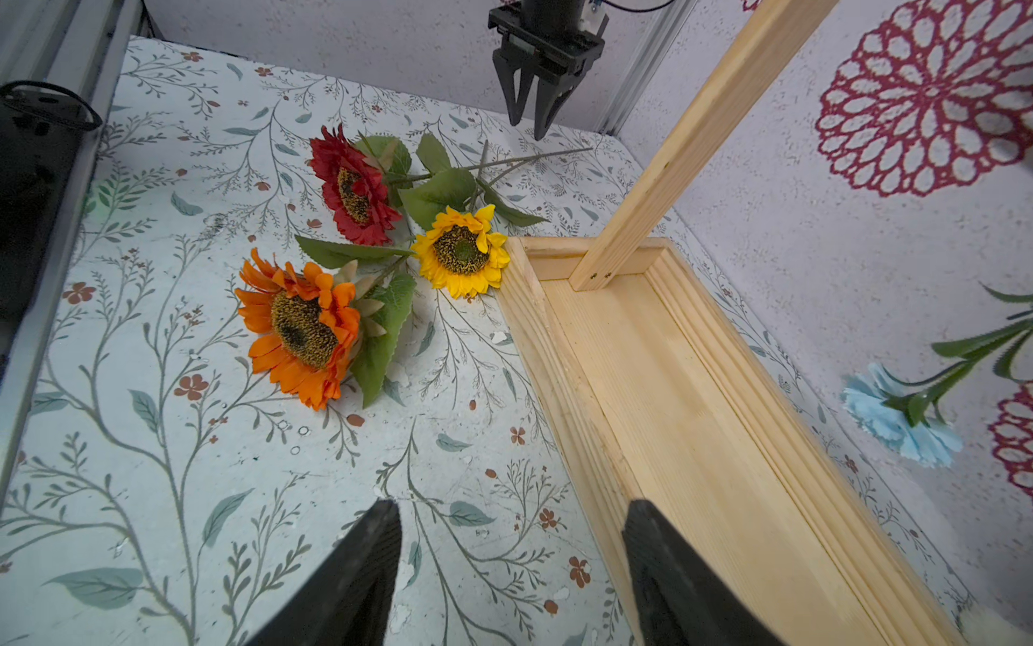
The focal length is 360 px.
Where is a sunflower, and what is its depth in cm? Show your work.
Pixel: (464, 257)
Edge pixels: (447, 207), (476, 293)
Span in the image = √((476 − 447)² + (293 − 207)²) = 91 px
Actual span ≈ 7.8 cm
Distance = focal length × actual span / span in the image = 360 × 7.8 / 91 = 30.9 cm
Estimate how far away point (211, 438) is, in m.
0.212
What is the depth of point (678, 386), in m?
0.380
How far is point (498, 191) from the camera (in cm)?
46.6
